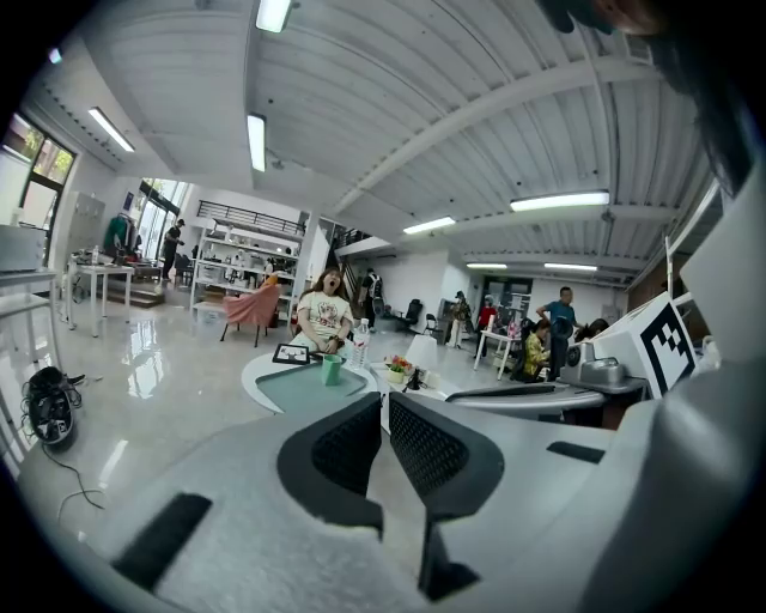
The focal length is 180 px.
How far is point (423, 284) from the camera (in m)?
5.232
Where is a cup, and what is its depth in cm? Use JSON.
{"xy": [333, 371], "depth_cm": 56.3}
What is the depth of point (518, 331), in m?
2.619
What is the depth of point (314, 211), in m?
3.631
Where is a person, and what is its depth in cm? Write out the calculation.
Location: (322, 315)
Opposite edges: (298, 306), (351, 312)
Apparent size = sqrt((351 - 298)^2 + (312 - 306)^2) = 53 px
Real size: about 42.4 cm
Distance from the camera = focal length * real size / apparent size = 180 * 42.4 / 53 = 144.0 cm
